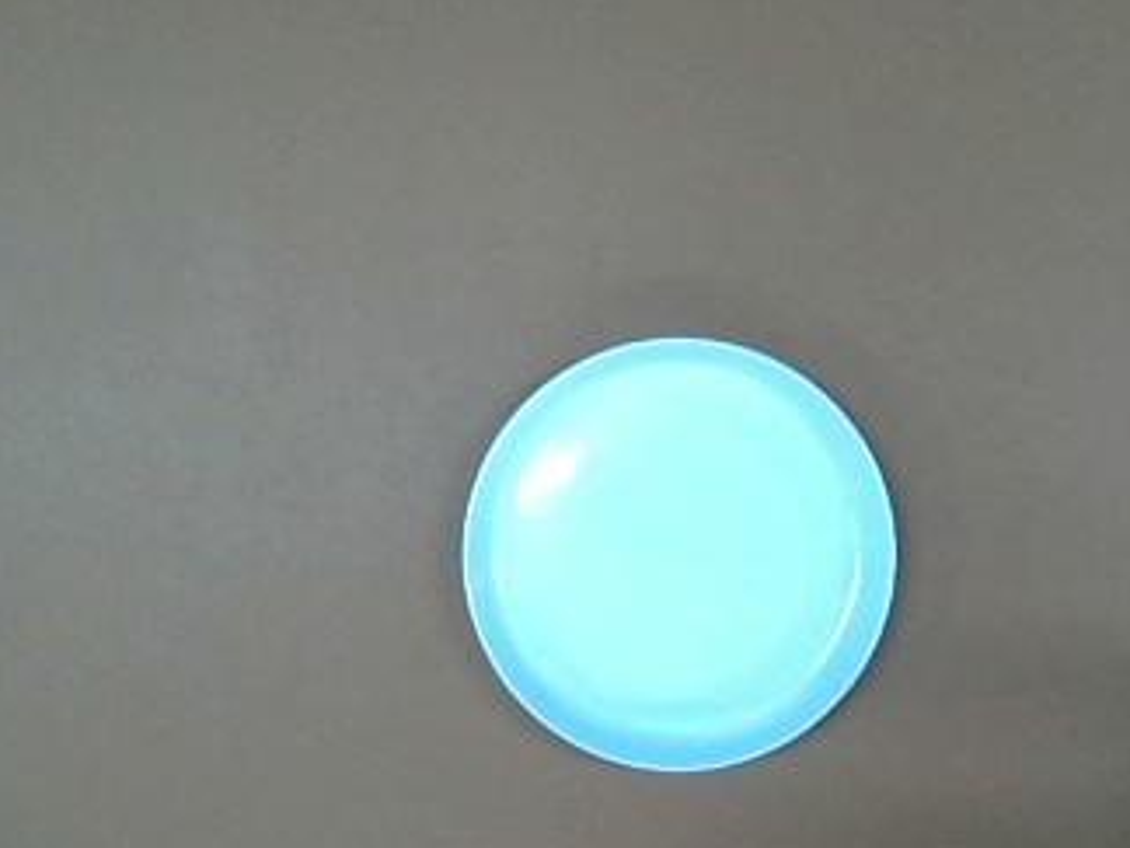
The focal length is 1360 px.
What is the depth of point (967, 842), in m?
0.61
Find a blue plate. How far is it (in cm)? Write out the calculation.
Pixel: (681, 556)
Edges: (462, 554), (898, 554)
Span in pixels = 898 - 462 = 436 px
Actual span ≈ 18.9 cm
Distance from the camera = focal length × actual span / span in pixels = 1360 × 18.9 / 436 = 59.0 cm
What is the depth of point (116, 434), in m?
0.59
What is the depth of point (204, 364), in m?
0.59
